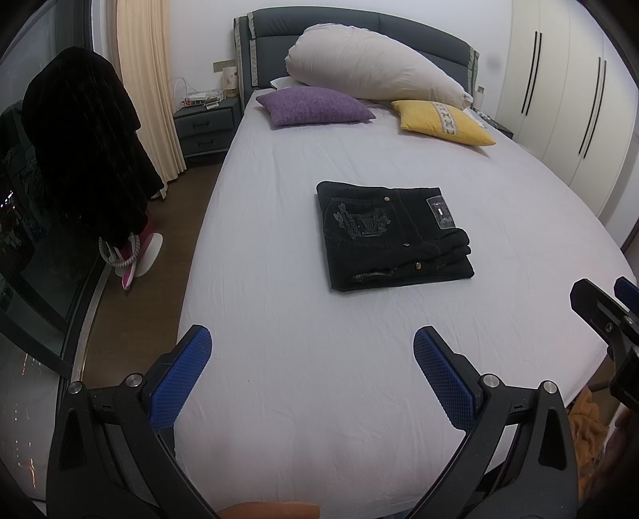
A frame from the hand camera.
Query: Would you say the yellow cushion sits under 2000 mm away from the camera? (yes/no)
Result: Yes
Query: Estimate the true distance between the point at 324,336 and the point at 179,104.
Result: Roughly 2727 mm
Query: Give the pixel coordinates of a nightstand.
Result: 203,123
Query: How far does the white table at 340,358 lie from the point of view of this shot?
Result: This photo doesn't show any white table.
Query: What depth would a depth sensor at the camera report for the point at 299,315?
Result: Roughly 341 mm
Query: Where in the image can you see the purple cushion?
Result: 316,105
